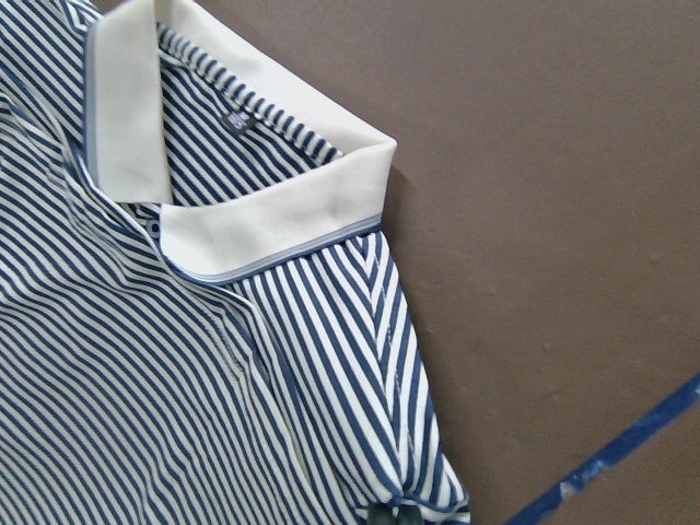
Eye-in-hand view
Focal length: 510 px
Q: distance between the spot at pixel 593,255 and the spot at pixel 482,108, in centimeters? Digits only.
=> 8.8
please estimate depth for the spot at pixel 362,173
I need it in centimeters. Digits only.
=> 22.4
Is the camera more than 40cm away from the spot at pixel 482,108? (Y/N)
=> N
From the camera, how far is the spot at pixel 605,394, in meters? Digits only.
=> 0.238
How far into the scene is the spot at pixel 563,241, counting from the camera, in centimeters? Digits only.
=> 24.2
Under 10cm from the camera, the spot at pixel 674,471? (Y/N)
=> N
